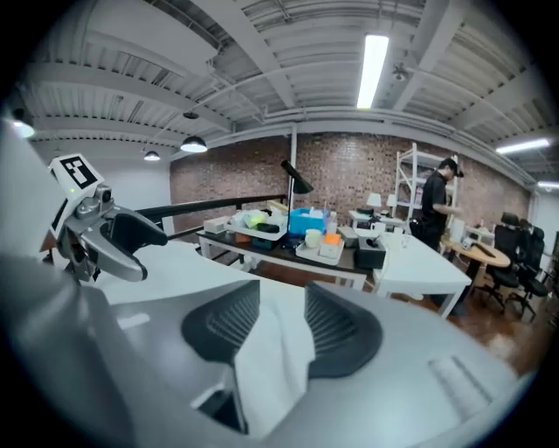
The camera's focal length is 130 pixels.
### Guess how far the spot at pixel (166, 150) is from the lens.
4.16 m

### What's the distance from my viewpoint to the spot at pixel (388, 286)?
0.43 m

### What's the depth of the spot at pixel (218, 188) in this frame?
3.66 m

